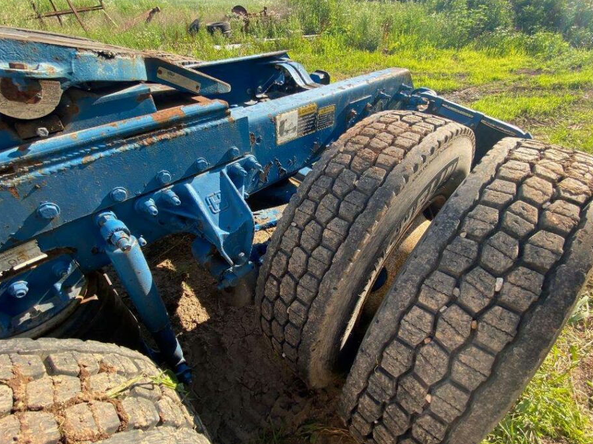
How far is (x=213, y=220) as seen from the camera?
202cm

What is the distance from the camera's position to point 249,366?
2417 millimetres

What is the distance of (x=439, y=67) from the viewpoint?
9.68 m

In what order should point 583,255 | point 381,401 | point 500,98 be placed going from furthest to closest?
point 500,98 > point 381,401 > point 583,255

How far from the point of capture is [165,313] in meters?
1.97

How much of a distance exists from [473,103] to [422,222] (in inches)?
236

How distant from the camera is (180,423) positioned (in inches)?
57.0

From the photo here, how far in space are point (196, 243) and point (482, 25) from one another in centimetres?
1527

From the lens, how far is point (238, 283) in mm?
2248

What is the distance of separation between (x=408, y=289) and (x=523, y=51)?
1347 centimetres

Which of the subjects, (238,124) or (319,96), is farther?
(319,96)

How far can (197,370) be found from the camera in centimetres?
238

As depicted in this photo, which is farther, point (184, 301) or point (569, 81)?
point (569, 81)

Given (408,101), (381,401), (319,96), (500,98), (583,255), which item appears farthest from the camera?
(500,98)

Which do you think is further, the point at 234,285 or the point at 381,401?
the point at 234,285

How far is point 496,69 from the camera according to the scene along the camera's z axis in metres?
9.63

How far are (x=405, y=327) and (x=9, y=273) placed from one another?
1654mm

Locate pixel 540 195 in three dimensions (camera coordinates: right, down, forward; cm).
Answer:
(95, -11, 145)

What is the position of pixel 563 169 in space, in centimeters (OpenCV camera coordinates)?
(114, -23, 159)

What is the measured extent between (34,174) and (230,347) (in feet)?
5.31

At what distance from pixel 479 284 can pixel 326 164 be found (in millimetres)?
897

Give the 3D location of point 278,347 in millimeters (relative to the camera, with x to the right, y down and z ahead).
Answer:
(-96, 649, 1937)

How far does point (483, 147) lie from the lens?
357 centimetres
